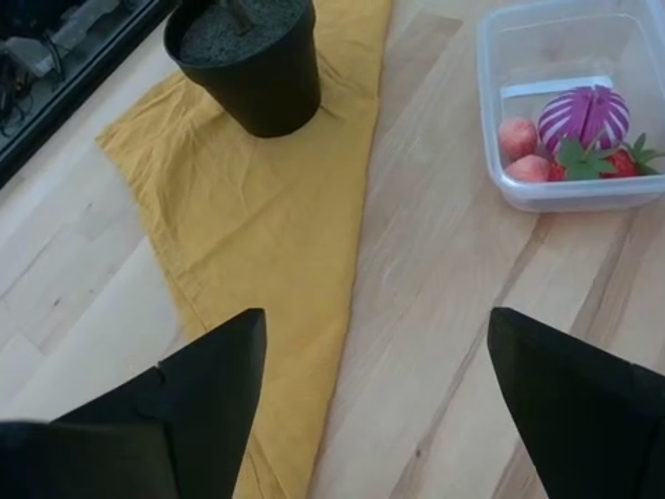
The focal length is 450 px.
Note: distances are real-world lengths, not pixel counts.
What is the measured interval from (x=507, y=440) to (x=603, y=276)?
4.68 inches

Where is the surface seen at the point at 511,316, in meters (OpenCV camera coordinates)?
(0.039, 0.015, 0.098)

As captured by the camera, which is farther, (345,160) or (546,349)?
(345,160)

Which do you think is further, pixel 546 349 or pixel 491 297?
pixel 491 297

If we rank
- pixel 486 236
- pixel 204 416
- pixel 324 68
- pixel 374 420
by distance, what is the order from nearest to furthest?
pixel 204 416 < pixel 374 420 < pixel 486 236 < pixel 324 68

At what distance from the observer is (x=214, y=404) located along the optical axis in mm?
74

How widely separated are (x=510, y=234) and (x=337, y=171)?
14.3 cm

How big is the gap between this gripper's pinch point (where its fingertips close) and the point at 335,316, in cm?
19.6

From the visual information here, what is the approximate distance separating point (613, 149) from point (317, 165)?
0.695 ft

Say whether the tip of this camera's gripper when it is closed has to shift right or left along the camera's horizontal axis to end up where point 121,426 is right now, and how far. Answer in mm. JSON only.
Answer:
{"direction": "left", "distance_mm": 38}

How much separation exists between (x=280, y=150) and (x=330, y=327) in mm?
174

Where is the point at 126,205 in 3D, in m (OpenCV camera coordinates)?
(-0.188, -0.040, 0.413)

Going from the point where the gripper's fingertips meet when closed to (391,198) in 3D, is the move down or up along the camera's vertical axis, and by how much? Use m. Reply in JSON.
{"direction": "up", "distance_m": 0.059}

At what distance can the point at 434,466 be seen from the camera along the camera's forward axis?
25.3 centimetres

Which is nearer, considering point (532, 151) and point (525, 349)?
point (525, 349)

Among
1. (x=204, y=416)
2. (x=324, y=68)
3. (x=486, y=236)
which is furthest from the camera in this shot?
(x=324, y=68)

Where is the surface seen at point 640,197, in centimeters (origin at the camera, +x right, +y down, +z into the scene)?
(18.2, -3.1, 25.9)

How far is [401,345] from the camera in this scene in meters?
0.290

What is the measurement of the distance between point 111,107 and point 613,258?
0.495 metres

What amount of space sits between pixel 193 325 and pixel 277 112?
7.21 inches

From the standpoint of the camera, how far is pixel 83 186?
0.442 m

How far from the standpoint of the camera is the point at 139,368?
1.086 ft

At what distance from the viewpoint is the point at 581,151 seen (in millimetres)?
281

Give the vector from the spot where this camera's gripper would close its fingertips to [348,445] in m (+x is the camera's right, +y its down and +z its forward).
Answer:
(-0.002, 0.099, 0.161)

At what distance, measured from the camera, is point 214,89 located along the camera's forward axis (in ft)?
1.128

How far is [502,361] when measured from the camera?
9.8 cm

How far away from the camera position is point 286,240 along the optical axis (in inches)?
13.65
